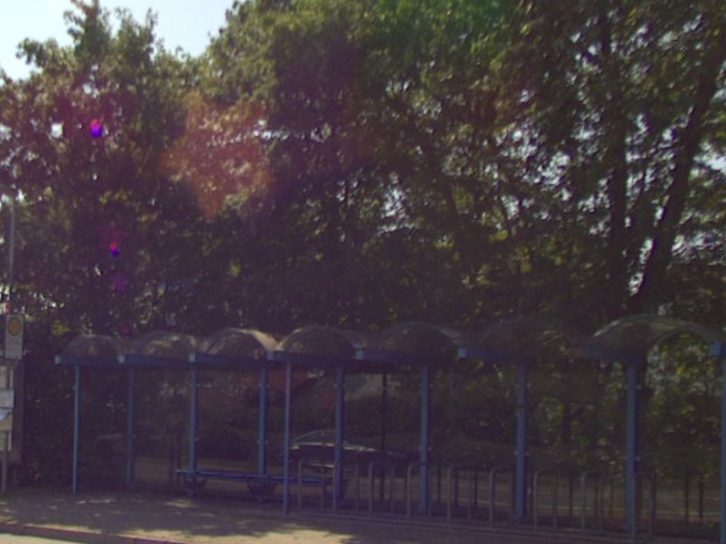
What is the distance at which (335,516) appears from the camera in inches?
662

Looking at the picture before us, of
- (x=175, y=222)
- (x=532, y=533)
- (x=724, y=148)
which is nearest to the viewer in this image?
(x=532, y=533)

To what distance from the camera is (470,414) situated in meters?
18.1

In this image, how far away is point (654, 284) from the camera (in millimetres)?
15211

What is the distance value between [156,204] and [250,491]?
7030mm

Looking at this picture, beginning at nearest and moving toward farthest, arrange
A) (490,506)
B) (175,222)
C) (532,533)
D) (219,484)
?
(532,533)
(490,506)
(219,484)
(175,222)

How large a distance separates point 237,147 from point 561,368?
7.11 m

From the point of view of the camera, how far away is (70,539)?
1395 centimetres

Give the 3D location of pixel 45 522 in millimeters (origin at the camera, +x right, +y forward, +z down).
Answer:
(-4472, 15053, 3455)

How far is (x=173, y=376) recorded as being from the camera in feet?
72.8

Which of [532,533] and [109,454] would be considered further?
[109,454]

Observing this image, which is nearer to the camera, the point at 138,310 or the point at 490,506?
the point at 490,506

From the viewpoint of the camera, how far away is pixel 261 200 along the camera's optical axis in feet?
57.3

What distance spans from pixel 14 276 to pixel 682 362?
11573 millimetres

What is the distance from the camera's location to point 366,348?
1889 centimetres

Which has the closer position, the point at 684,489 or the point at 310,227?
the point at 684,489

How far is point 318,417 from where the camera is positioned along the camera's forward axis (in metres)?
19.9

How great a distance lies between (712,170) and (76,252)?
1007cm

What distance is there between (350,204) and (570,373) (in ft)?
16.8

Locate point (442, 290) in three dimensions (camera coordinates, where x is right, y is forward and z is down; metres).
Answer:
(1.13, 17.29, 0.28)

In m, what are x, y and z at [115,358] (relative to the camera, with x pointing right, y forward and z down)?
(-4.68, 20.60, 1.57)

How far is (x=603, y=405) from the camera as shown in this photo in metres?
18.1

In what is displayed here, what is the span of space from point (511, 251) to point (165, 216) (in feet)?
22.3
